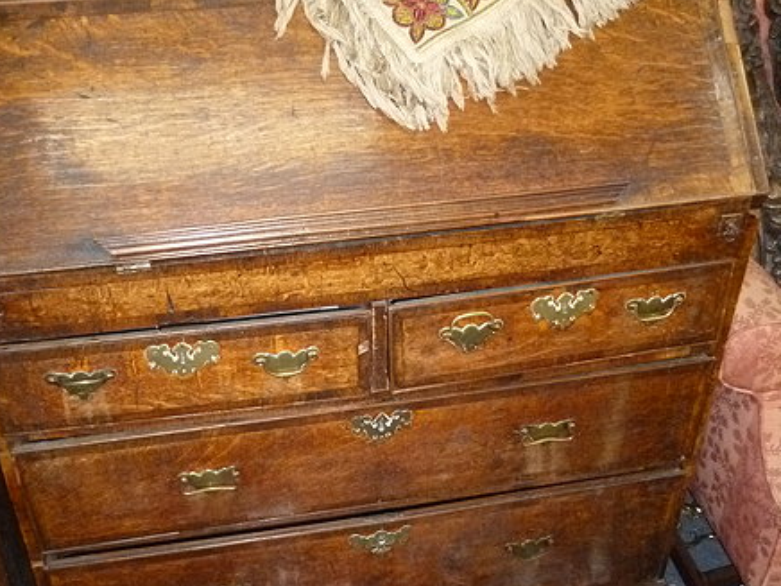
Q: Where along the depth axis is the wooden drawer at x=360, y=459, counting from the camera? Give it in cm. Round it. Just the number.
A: 179
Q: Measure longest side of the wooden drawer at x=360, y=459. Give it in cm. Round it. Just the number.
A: 93
